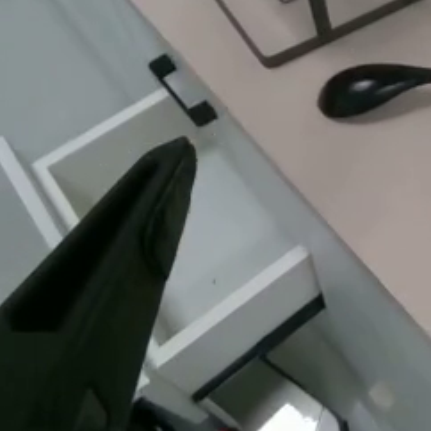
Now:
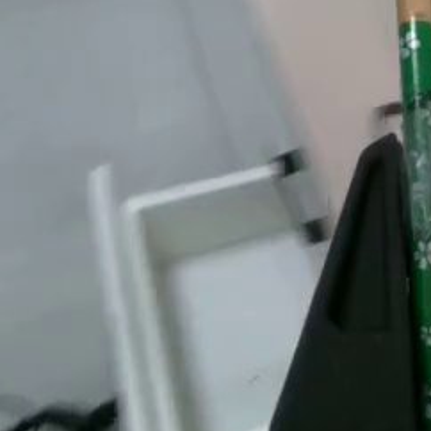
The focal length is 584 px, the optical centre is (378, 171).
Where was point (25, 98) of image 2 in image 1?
out of view
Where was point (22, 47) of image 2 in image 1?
out of view
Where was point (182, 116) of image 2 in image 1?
[80, 91]
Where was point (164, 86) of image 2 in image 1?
[52, 68]
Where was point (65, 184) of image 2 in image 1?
out of view
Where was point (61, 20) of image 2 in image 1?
out of view
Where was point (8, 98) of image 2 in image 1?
out of view
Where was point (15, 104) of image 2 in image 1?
out of view
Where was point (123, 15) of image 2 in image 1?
out of view
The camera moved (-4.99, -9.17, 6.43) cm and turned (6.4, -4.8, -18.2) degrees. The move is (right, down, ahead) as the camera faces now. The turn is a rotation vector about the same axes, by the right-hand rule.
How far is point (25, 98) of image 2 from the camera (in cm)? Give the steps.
Match in image 1: out of view, so can't triangulate
Depth by eye ≈ 135.0 cm
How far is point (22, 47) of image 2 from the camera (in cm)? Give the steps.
Match in image 1: out of view, so can't triangulate
Depth by eye ≈ 144.3 cm
